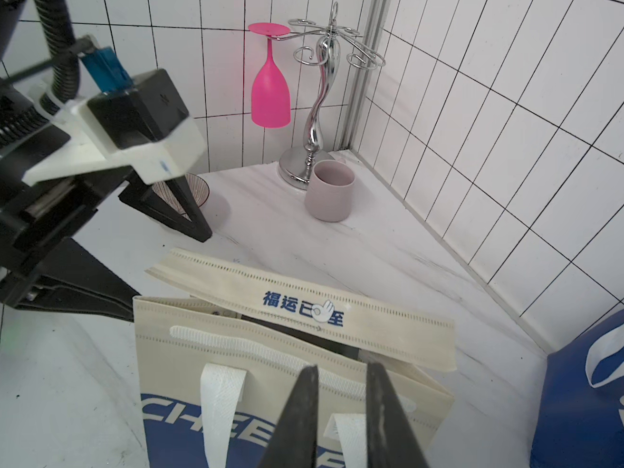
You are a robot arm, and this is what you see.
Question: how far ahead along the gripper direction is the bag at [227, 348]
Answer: 7.8 centimetres

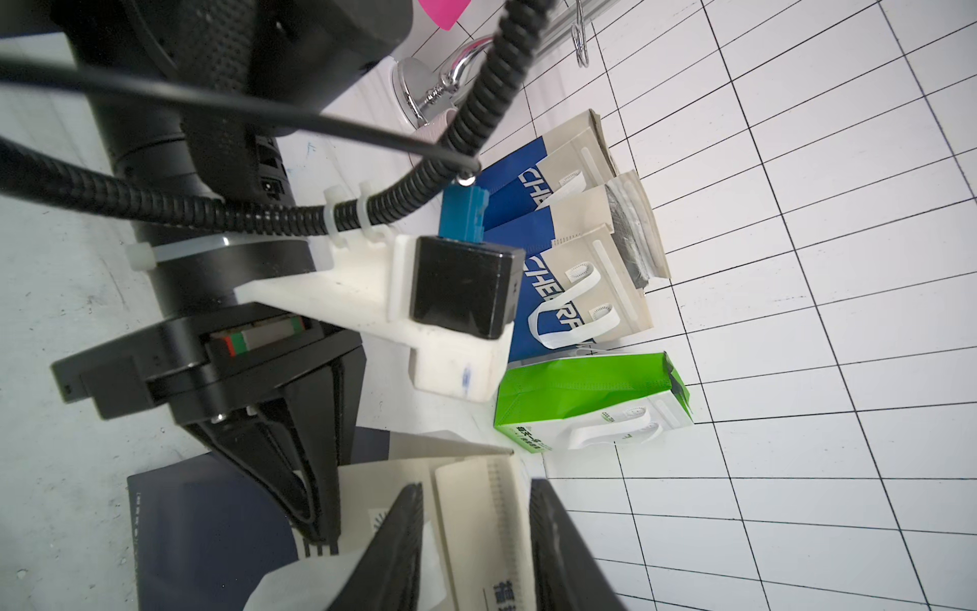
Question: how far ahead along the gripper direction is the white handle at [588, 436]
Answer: 29.3 centimetres

